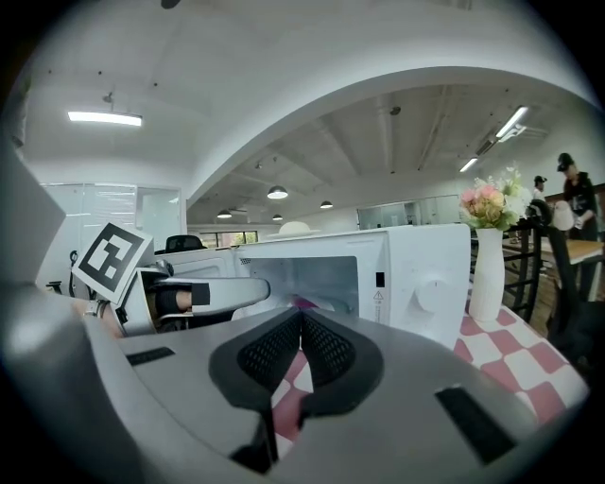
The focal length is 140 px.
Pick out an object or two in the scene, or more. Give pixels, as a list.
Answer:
- eggplant [302,305]

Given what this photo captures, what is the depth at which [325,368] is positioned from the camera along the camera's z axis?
73 mm

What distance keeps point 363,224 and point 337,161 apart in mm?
2451

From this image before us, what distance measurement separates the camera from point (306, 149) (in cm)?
326.0

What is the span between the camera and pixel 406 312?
140mm

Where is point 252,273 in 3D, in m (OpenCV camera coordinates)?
(-0.143, 0.092, 0.381)

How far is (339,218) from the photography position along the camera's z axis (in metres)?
5.223

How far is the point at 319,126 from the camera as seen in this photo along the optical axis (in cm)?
252.3

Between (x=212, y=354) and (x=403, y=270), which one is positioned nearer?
(x=212, y=354)

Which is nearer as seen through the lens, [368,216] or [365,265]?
[365,265]

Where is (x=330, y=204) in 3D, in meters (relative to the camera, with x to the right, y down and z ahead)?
(0.996, -1.364, 5.251)

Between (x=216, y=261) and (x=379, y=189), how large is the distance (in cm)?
545.6

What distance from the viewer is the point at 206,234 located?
15.738ft

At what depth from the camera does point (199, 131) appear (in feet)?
6.507

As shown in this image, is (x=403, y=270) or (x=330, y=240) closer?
(x=403, y=270)

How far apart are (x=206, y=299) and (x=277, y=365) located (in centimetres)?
8.1

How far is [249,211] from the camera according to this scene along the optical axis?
17.181ft

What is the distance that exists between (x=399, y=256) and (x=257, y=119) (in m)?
1.901
